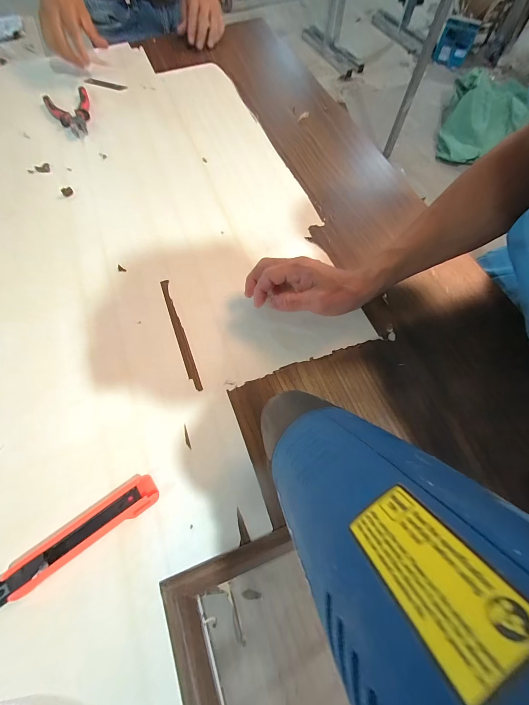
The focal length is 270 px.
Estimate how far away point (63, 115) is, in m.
0.51
